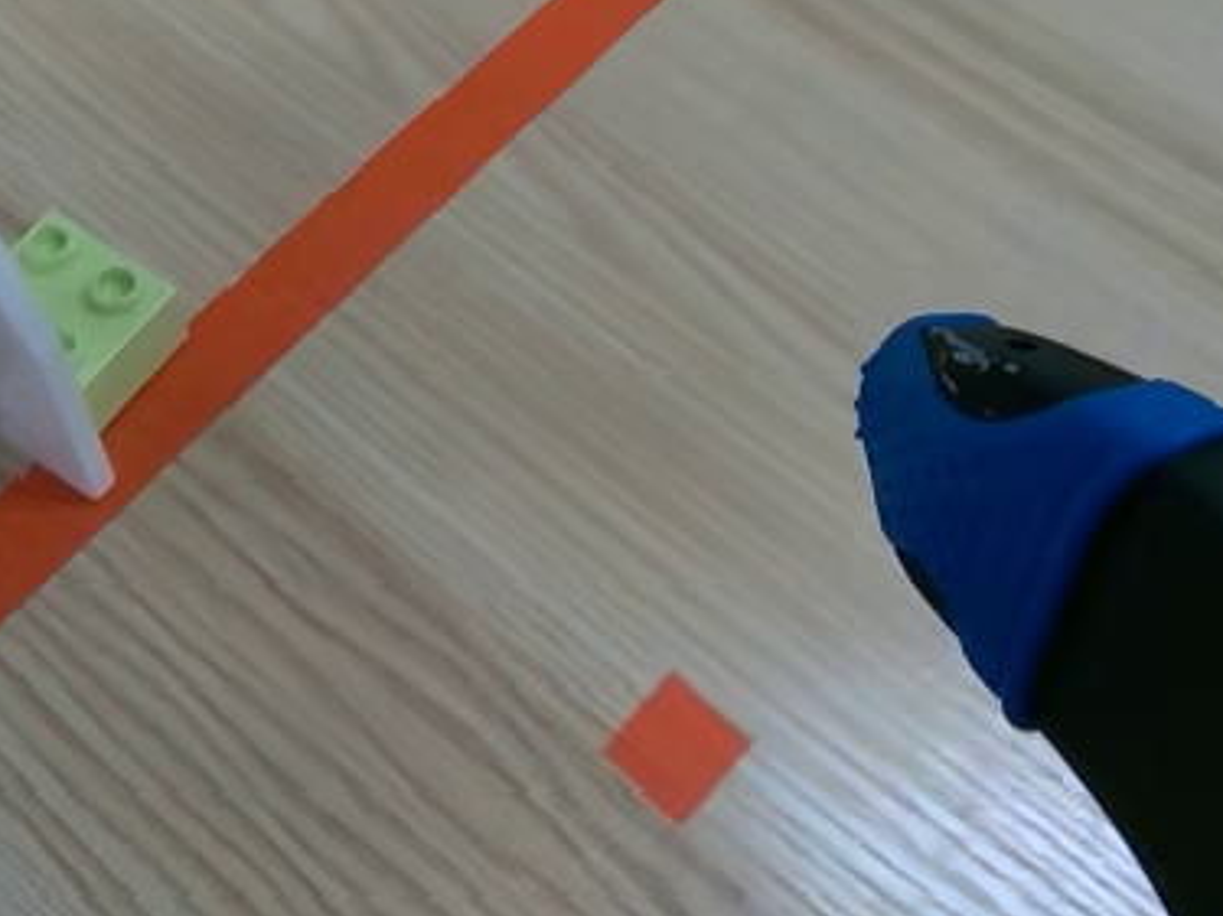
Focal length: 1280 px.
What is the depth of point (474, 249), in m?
0.269
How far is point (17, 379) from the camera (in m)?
0.214
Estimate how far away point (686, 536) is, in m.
0.242
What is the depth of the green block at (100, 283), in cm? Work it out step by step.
Physical span: about 3.5 cm
Edge pixels: (70, 221), (146, 377)
Apparent span = sqrt((146 - 70)^2 + (377 - 221)^2) = 174 px
Distance = focal length * physical span / apparent span = 1280 * 3.5 / 174 = 25.7 cm
